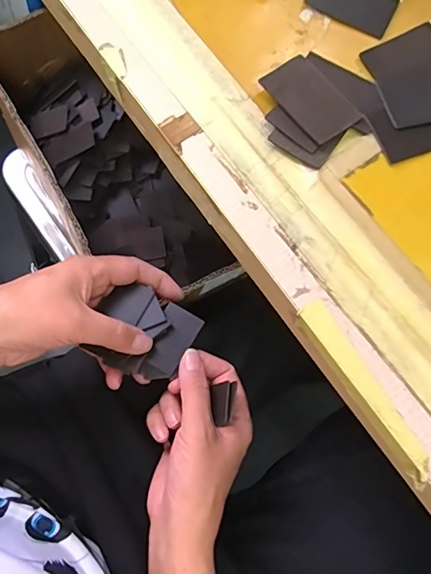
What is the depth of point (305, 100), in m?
0.27
